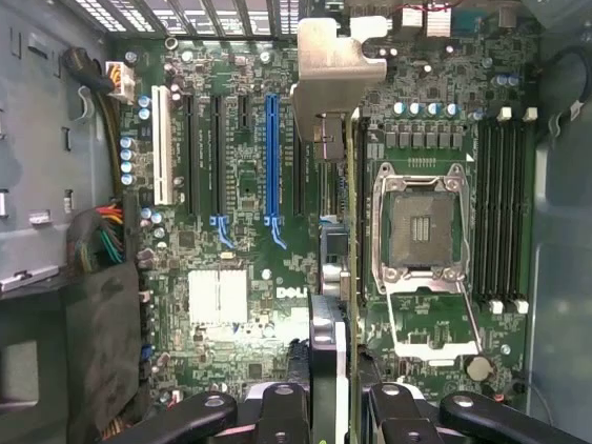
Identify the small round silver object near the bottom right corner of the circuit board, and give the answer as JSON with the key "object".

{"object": "coin cell battery"}

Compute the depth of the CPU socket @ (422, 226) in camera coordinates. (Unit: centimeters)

32.3

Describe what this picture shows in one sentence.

A gripper holds an expansion card edge-on above a green Dell motherboard inside an open computer case.

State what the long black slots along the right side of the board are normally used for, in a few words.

holding memory (RAM) modules

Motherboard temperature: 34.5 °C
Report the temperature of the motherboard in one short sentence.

The motherboard's temperature is 34.5 °C.

